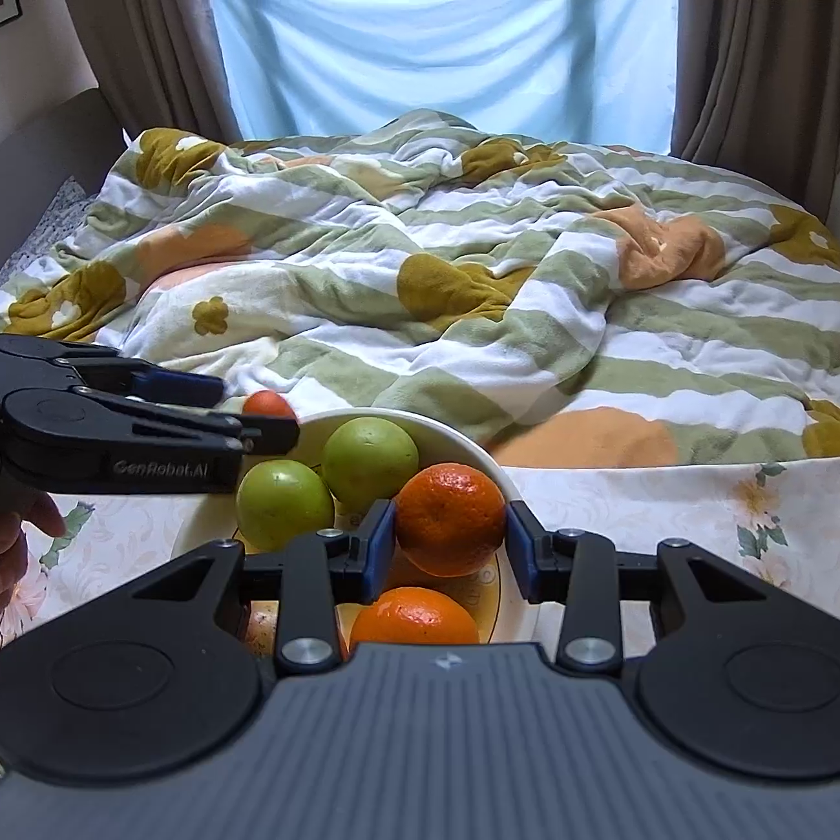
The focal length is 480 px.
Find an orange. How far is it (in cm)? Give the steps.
Pixel: (448, 508)
Endpoints: (450, 463), (450, 576)
Apparent span = 576 - 463 = 113 px
True span: about 3.2 cm
Depth = focal length * true span / apparent span = 480 * 3.2 / 113 = 13.6 cm
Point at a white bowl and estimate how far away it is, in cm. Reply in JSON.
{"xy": [438, 441], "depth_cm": 25.8}
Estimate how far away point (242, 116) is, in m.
1.203
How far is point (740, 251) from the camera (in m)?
0.656
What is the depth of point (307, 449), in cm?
27.3
